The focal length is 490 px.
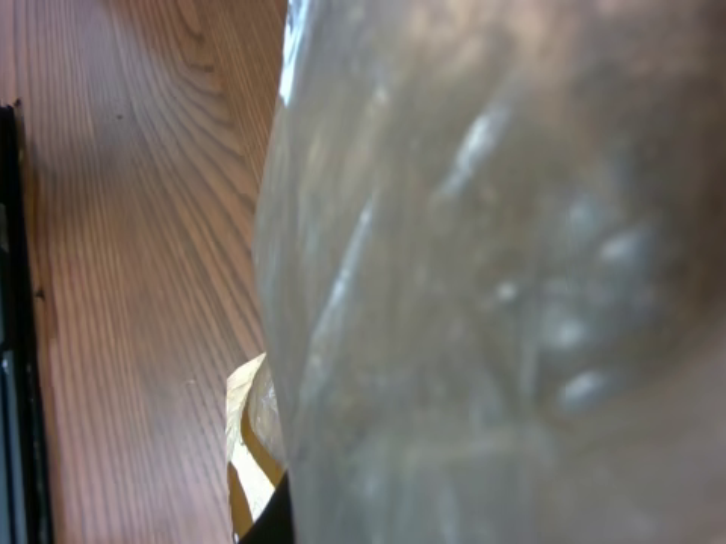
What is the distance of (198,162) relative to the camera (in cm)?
36.7

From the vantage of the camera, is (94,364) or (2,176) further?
(2,176)

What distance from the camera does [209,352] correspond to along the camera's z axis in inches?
12.45

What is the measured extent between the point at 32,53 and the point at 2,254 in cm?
23.3

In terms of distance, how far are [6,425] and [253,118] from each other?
0.277 metres

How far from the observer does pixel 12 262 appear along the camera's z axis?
39.1 cm

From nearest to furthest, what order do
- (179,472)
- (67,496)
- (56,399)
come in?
1. (179,472)
2. (67,496)
3. (56,399)

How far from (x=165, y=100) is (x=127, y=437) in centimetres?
26.0

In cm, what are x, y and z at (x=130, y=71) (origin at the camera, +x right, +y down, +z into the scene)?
(-20.1, -17.4, 42.4)

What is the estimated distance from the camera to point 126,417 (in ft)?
1.062

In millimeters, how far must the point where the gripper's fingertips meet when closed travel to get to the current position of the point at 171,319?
272

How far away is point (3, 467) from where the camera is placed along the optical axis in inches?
13.01

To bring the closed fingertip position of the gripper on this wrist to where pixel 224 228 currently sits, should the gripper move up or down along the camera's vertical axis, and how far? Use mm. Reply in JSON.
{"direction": "up", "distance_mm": 64}

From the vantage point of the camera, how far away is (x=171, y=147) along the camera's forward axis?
1.252ft

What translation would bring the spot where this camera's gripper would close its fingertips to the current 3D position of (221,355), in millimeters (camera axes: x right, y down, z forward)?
(-90, 19, 218)

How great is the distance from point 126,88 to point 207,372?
0.268 meters

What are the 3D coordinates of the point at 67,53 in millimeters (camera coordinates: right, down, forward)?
(-281, -208, 465)

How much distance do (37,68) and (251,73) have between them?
25.8 centimetres

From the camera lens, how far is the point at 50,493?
0.326 meters

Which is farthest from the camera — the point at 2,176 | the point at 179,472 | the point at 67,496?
the point at 2,176

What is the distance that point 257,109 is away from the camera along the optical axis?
0.361 meters

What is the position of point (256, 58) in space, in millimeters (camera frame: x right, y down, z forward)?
(-82, -165, 377)

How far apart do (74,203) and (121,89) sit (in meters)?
0.107

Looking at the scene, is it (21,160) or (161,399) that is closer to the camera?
(161,399)

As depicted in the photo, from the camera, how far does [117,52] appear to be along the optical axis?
439mm

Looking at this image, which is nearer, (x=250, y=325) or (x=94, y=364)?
(x=250, y=325)
